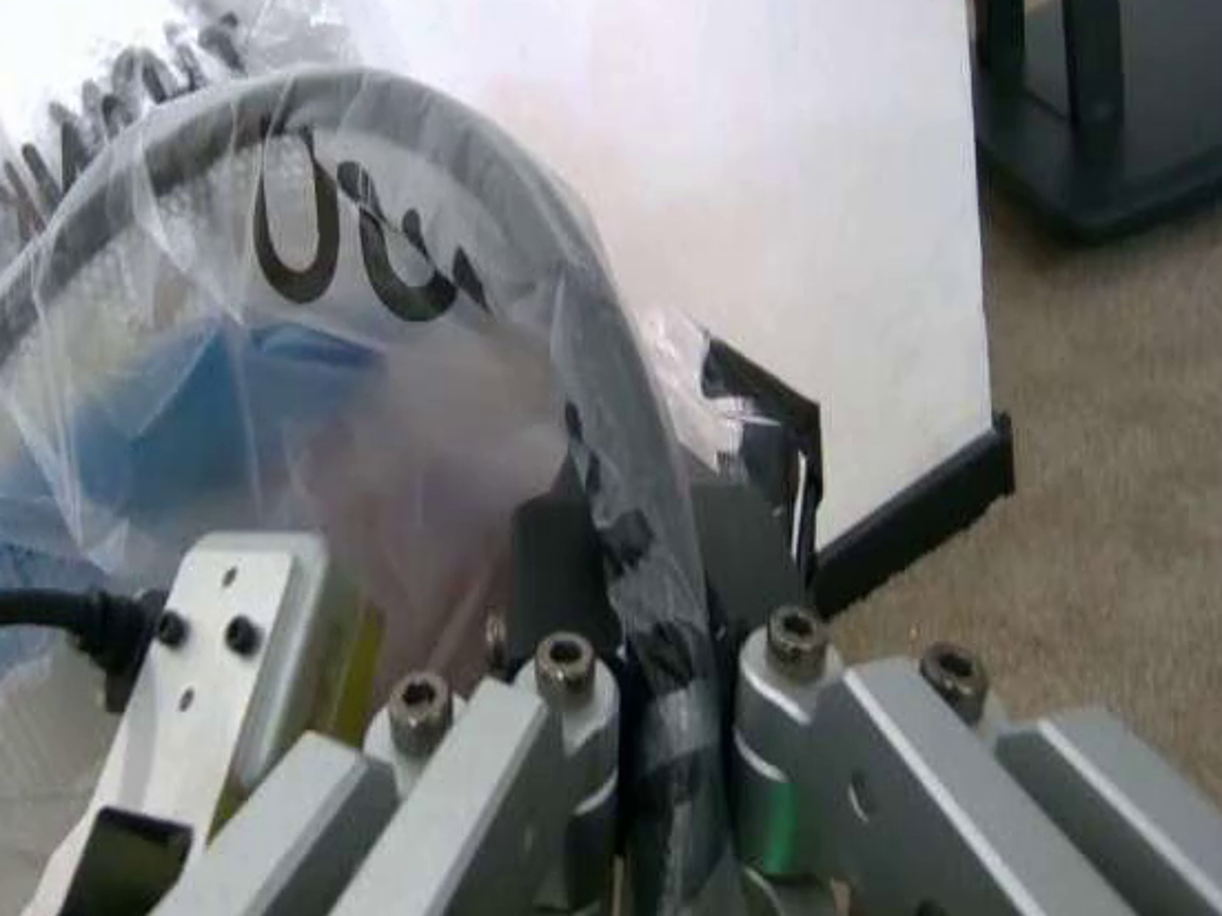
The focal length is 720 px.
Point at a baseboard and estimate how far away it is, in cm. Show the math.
Position in the image: (932, 509)
Endpoints: (898, 493), (937, 544)
Span in pixels = sqrt((937 - 898)**2 + (544 - 493)**2) = 64 px
True span ~ 5.0 cm
Depth = focal length * true span / span in pixels = 720 * 5.0 / 64 = 56.2 cm
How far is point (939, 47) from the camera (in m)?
0.445
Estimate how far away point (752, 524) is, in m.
0.112
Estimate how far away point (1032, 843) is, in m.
0.062
